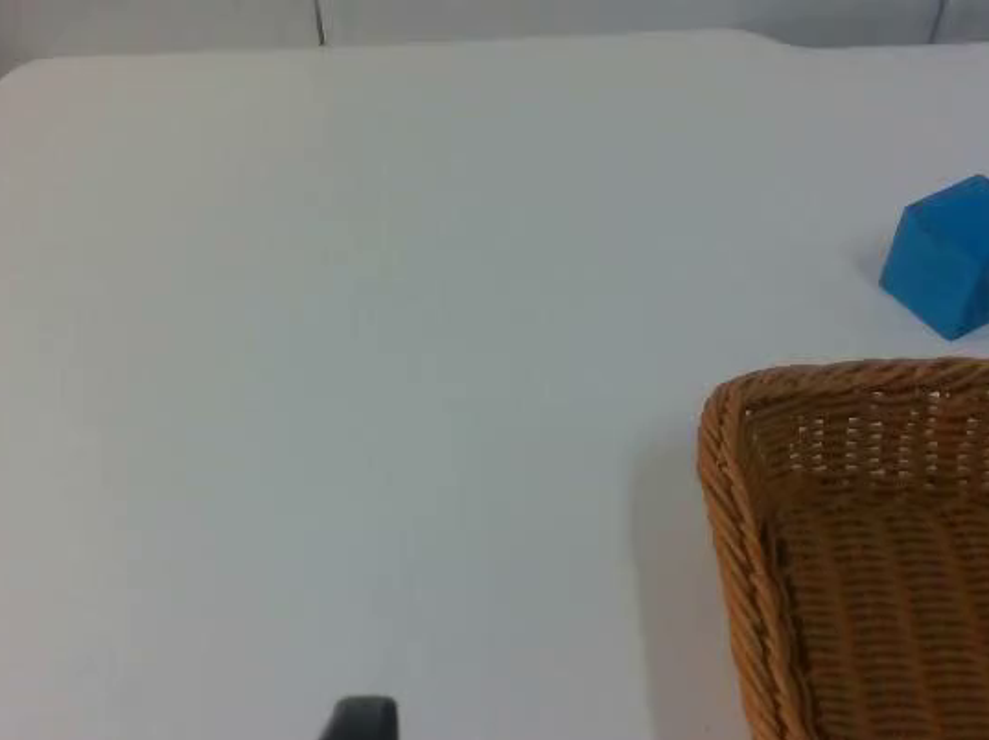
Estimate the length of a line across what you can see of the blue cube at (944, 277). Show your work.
Actual size ≈ 7.0 cm
Opposite edges: (944, 188), (944, 337)
Size in pixels = 337 - 188 = 149 px
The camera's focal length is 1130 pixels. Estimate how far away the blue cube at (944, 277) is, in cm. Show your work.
Distance = focal length · actual size / size in pixels = 1130 · 7.0 / 149 = 53.1 cm
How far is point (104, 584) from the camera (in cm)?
47.4
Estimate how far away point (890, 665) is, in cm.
42.3
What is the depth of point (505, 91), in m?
0.703
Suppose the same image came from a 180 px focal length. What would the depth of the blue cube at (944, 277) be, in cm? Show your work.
Distance = focal length · actual size / size in pixels = 180 · 7.0 / 149 = 8.5 cm
